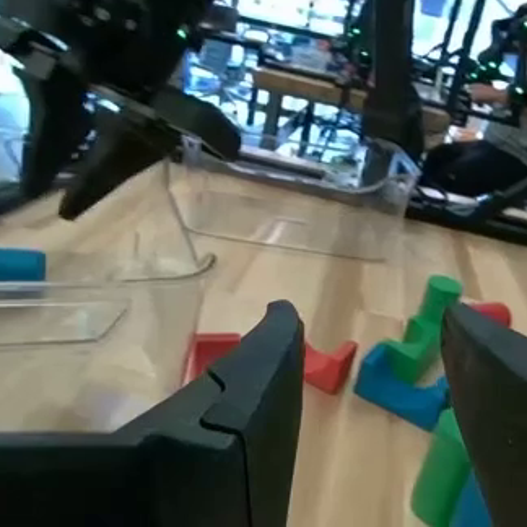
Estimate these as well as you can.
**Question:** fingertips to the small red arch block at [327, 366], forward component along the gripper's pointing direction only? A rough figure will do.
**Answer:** 19 cm

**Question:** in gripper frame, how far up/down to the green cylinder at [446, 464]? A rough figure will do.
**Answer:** down by 13 cm

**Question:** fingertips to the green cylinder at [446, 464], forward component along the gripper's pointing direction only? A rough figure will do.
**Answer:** 10 cm

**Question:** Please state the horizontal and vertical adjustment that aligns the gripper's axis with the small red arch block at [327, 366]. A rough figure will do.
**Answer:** left by 1 cm / down by 13 cm

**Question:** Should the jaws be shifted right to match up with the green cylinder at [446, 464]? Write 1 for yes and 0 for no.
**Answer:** 1

